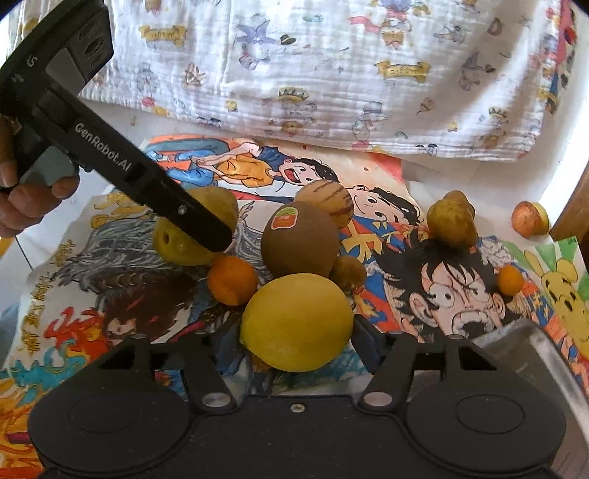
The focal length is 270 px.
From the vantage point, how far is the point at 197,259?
0.525 ft

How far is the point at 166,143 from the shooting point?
32.4 centimetres

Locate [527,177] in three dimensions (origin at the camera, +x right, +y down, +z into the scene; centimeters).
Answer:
(44.6, -14.8, 37.9)

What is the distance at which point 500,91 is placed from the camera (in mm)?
262

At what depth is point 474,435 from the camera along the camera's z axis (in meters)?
0.038

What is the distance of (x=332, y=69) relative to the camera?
0.267 meters

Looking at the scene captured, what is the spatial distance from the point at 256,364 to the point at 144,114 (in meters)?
0.378

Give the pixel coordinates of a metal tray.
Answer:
(534, 350)

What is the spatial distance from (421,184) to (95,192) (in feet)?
1.477

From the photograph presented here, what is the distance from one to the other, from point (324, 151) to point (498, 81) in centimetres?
29.5

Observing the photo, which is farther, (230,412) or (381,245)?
(381,245)

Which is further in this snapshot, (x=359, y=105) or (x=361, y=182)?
(x=361, y=182)

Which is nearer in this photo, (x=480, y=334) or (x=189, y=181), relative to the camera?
(x=480, y=334)

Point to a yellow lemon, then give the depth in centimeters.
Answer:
(296,322), 11.6 centimeters

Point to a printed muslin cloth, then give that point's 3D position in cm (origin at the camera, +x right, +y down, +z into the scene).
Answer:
(331, 74), at (4.0, -21.1, 27.2)

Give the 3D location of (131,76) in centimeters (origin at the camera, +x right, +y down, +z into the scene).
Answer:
(-22.8, -24.3, 26.7)

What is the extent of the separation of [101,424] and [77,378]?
2.0 centimetres

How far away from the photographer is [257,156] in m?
0.348

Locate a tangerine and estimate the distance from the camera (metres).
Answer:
(232, 280), 0.167 metres

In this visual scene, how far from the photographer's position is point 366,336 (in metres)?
0.108

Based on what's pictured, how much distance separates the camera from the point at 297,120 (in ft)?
1.032
